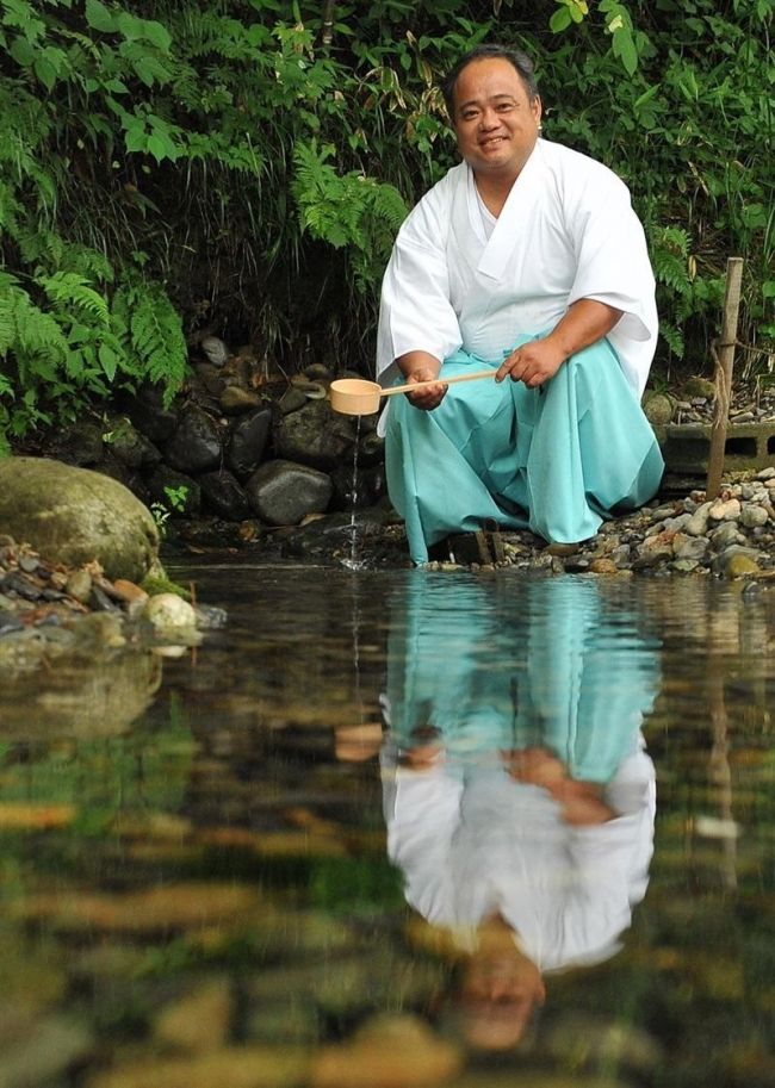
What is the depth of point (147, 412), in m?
6.887
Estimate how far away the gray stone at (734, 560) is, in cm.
465.2
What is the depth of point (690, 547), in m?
5.016
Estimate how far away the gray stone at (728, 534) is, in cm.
502.3
